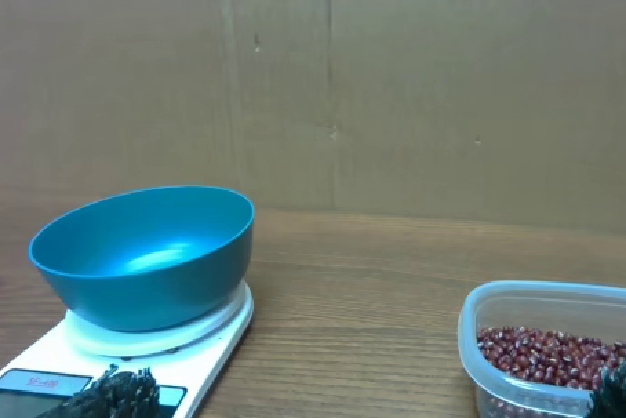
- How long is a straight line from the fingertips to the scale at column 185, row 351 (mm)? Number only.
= 291
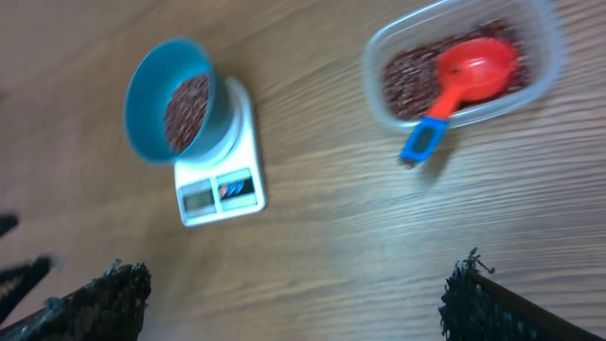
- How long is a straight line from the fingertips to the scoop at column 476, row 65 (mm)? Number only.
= 305
